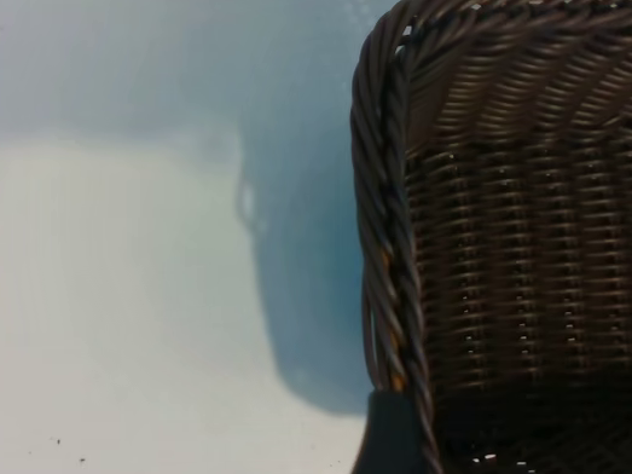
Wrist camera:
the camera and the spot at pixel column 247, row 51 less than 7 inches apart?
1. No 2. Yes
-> 1. No
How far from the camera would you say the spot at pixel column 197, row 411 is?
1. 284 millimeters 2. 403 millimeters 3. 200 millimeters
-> 2. 403 millimeters
